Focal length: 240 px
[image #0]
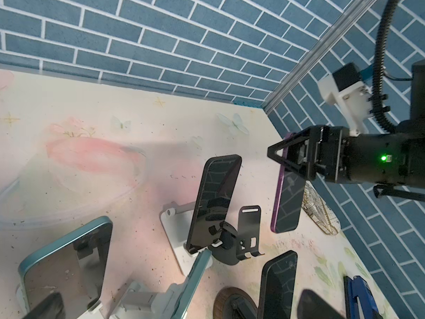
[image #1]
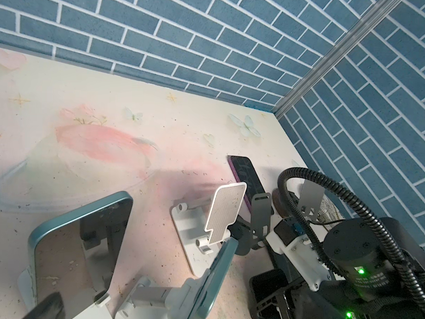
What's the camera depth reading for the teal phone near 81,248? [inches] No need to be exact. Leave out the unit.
6
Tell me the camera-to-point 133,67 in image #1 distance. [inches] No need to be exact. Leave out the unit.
22
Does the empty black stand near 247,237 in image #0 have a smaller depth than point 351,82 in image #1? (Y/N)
Y
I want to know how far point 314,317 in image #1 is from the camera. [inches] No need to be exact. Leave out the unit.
3
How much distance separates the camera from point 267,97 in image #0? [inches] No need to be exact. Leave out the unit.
37
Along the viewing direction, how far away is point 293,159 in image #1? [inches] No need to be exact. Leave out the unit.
32
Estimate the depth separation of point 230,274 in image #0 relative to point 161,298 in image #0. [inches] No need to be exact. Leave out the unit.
7
